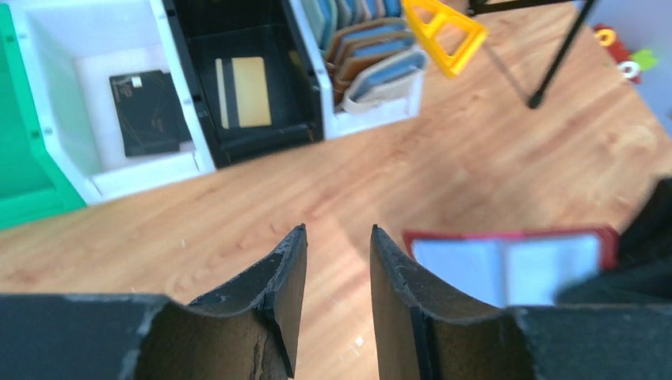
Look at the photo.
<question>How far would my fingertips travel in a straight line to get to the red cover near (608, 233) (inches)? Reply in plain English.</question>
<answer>It's 8.6 in.</answer>
